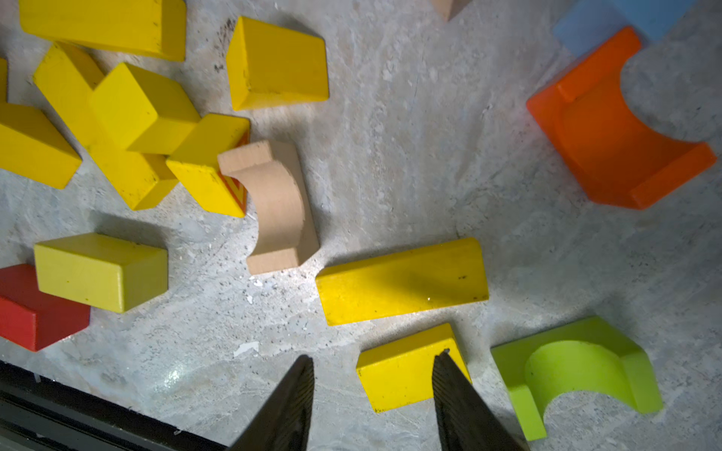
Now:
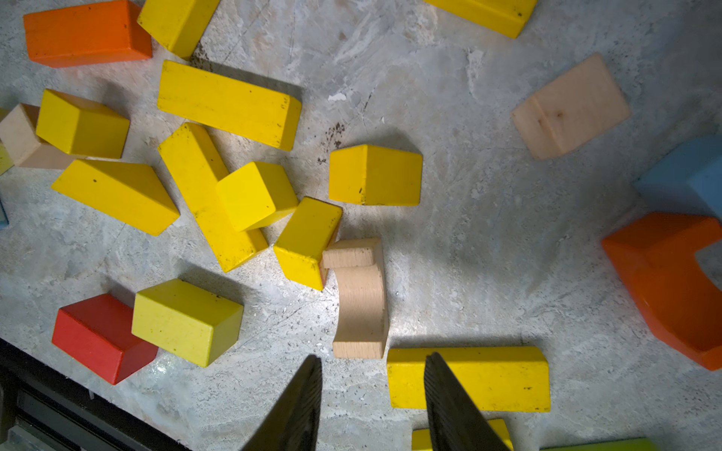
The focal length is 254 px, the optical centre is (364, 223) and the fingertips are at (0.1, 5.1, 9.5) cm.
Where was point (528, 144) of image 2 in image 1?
[434, 4]
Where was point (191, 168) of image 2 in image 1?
[72, 94]
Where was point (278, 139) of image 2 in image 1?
[158, 41]
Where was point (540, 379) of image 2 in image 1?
[474, 264]
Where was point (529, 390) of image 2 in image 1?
[464, 279]
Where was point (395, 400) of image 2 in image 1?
[330, 318]
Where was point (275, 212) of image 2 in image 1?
[160, 120]
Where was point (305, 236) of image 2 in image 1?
[203, 147]
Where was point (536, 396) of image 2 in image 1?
[472, 285]
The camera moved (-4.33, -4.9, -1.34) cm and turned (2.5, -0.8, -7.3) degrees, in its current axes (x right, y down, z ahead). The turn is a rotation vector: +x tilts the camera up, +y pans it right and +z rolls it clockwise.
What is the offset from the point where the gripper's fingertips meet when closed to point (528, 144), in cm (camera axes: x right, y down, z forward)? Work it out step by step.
In image 1: (434, 4)
Lens distortion: small
Corrected for the turn = (434, 4) rotated by (-2.5, 0.8, 7.3) degrees = (461, 32)
Shift in y = 32 - 144 = -112 px
Pixels from centre = 32 - 223 = -191 px
Depth = (focal length * move down - pixels from centre * move ahead) / shift = (254 * (-4.9) - (-191) * (-1.34)) / (-112) = (-1244.6 - 255.94) / (-112) = -1500.54 / (-112) = 13.4 cm
Right of the camera ≈ 8.6 cm
Down from the camera ≈ -3.9 cm
From the fingertips = (right, down, depth) - fingertips = (8.6, -3.9, 13.4) - (0.1, 5.1, 9.5) = (8.5, -9.0, 3.9) cm
Is that point where the fingertips would close? no
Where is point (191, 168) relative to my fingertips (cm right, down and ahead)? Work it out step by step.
In image 1: (72, 94)
Lens distortion: small
Corrected for the turn = (72, 94) rotated by (-2.5, 0.8, 7.3) degrees = (104, 75)
Shift in y = 75 - 168 = -93 px
Pixels from centre = 75 - 223 = -148 px
Depth = (focal length * move down - pixels from centre * move ahead) / shift = (254 * (-4.9) - (-148) * (-1.34)) / (-93) = (-1244.6 - 198.32) / (-93) = -1442.92 / (-93) = 15.5 cm
Right of the camera ≈ -10.6 cm
Down from the camera ≈ -3.2 cm
From the fingertips = (right, down, depth) - fingertips = (-10.6, -3.2, 15.5) - (0.1, 5.1, 9.5) = (-10.7, -8.3, 6.0) cm
Is that point where the fingertips would close? no
